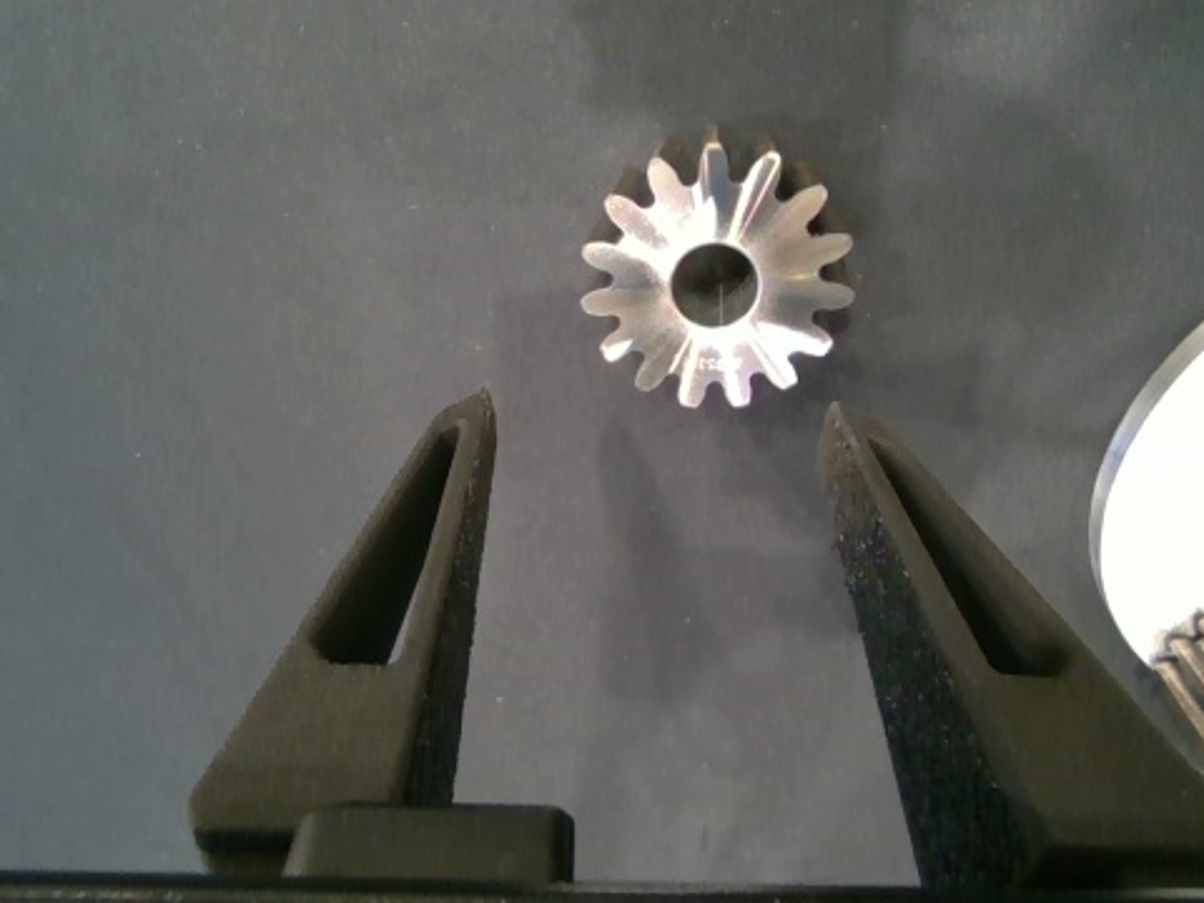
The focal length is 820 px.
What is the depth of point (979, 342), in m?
0.178
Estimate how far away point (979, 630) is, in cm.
8.7
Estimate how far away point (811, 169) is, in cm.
16.5
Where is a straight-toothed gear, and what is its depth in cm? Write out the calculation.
Position in the image: (716, 297)
Edge pixels: (672, 167), (758, 373)
Apparent size = sqrt((758 - 672)**2 + (373 - 167)**2) = 223 px
Real size ~ 4.1 cm
Distance from the camera = focal length * real size / apparent size = 820 * 4.1 / 223 = 15.1 cm
